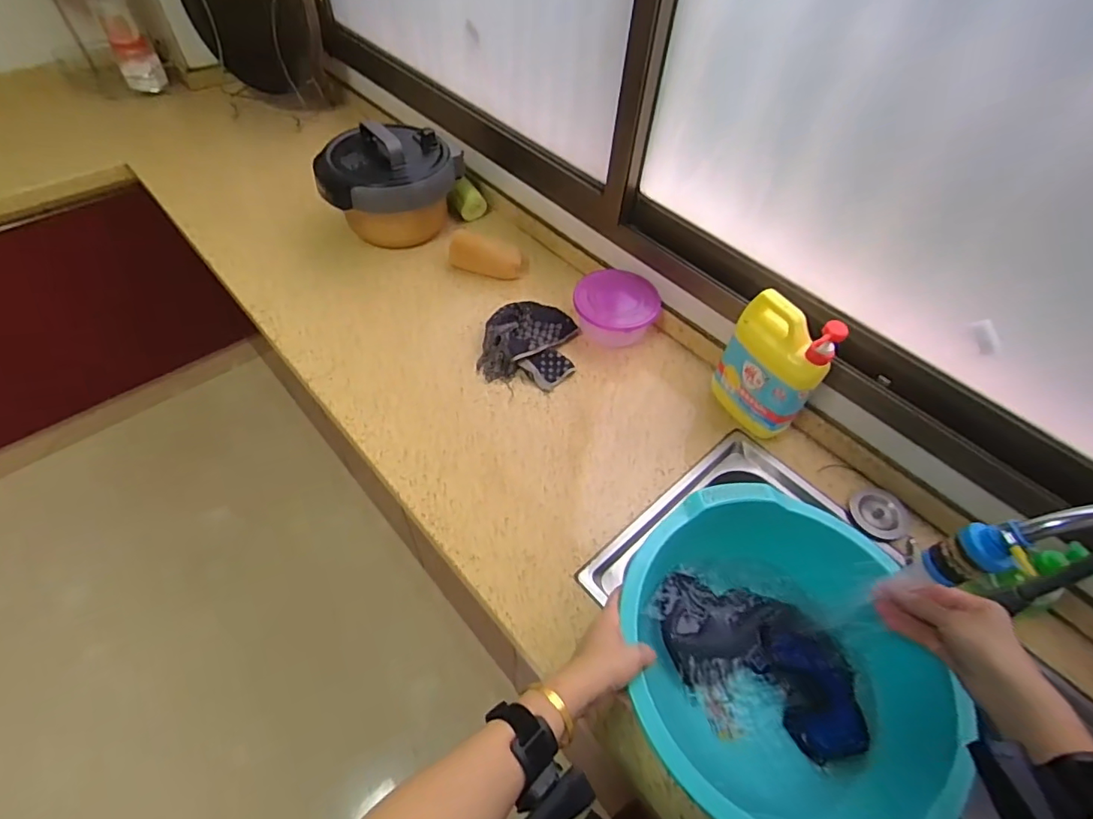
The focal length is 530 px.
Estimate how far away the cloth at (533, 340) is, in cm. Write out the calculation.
Edges: (475, 366), (575, 366)
True size ≈ 18.3 cm
Apparent size = 575 - 475 = 100 px
Depth = focal length · true size / apparent size = 530 · 18.3 / 100 = 97.0 cm
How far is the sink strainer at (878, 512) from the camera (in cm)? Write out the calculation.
Edges: (848, 515), (909, 515)
True size ≈ 9.3 cm
Apparent size = 909 - 848 = 61 px
Depth = focal length · true size / apparent size = 530 · 9.3 / 61 = 80.8 cm
